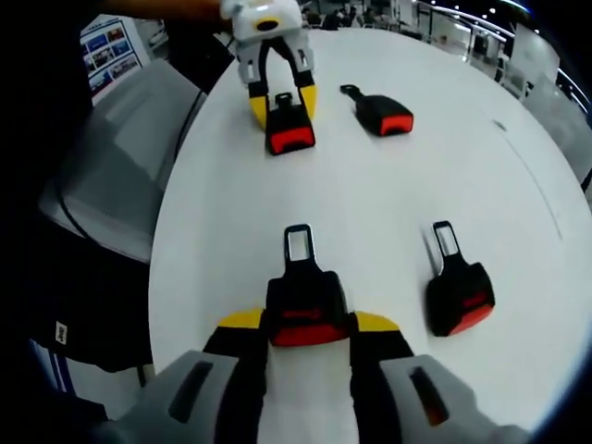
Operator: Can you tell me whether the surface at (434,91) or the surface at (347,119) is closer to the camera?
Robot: The surface at (347,119).
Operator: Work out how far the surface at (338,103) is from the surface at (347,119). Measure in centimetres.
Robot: 5.1 centimeters.
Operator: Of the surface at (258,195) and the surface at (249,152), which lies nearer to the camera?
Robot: The surface at (258,195).
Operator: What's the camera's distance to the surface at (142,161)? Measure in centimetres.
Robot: 23.2 centimeters.
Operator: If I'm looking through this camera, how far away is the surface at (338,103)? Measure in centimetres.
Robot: 24.2 centimeters.
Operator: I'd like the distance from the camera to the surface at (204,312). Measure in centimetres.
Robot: 13.6 centimeters.
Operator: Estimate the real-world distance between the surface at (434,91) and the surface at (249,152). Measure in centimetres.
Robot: 37.8 centimeters.
